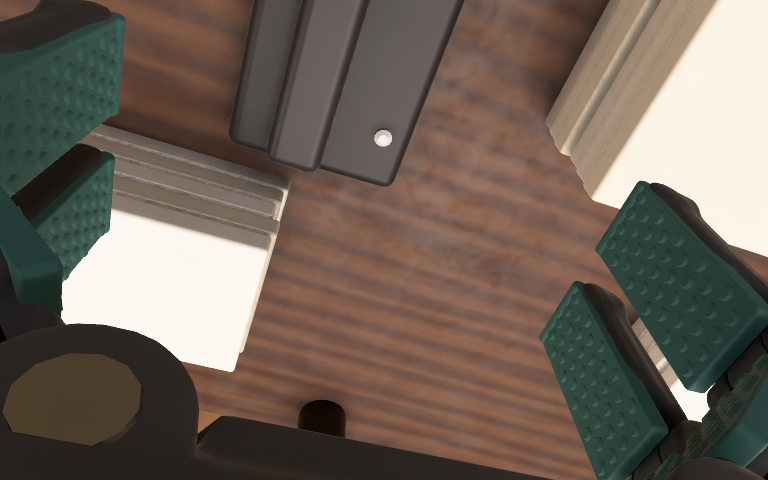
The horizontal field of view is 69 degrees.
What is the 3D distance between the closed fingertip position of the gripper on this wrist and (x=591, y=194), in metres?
0.37

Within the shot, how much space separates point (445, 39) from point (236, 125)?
0.22 metres

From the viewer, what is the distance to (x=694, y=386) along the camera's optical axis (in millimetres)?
98

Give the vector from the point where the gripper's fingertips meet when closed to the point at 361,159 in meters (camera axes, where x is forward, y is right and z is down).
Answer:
(0.444, -0.020, -0.075)

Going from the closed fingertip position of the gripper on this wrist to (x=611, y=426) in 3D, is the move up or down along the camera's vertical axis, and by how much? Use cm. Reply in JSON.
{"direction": "down", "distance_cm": 4.7}

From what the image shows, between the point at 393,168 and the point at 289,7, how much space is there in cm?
18.4

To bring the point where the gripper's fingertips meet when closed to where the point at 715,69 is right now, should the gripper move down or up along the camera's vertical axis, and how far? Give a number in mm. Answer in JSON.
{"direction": "up", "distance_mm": 112}

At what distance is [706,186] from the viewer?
1.462ft

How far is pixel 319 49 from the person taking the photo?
47.6 centimetres

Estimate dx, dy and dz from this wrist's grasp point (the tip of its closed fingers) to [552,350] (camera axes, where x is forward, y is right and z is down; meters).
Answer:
(0.013, 0.047, 0.037)

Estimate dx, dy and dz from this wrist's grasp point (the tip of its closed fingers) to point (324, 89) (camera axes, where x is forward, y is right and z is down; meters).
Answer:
(0.366, -0.050, -0.126)

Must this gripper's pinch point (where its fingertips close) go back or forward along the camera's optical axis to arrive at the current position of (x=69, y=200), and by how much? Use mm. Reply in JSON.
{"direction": "back", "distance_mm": 25}

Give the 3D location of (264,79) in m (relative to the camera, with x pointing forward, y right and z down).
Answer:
(0.524, -0.113, -0.152)

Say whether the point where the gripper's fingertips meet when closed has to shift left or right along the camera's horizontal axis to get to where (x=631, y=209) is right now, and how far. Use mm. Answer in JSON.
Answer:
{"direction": "right", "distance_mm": 59}

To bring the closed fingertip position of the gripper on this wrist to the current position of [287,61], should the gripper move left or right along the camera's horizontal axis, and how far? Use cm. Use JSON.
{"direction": "left", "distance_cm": 8.2}

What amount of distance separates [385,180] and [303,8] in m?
0.19

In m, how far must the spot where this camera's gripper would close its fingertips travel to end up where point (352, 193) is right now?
0.52

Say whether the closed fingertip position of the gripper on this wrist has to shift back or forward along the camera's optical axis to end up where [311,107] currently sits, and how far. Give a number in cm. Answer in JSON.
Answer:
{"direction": "forward", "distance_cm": 37.5}

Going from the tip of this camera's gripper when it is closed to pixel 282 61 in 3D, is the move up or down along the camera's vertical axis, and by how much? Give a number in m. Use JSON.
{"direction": "up", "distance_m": 0.158}

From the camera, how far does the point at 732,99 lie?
0.41 meters
